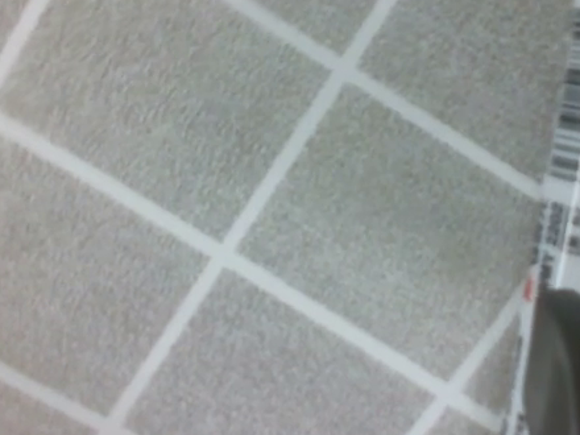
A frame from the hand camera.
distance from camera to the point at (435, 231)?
It's about 142 mm away.
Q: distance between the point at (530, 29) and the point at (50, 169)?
roughly 87 mm
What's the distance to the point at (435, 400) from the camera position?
About 151 mm.
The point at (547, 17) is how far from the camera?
About 134 mm.
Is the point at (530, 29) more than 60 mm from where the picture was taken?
yep
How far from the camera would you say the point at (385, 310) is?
That's 146 mm.
